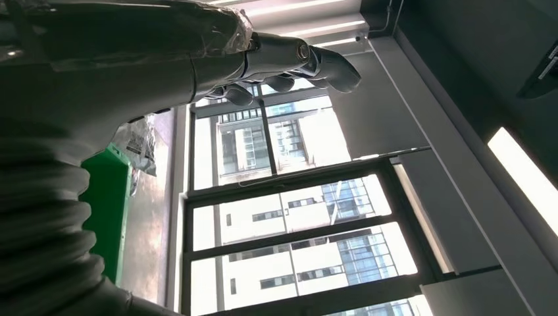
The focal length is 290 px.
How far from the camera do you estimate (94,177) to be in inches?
18.05
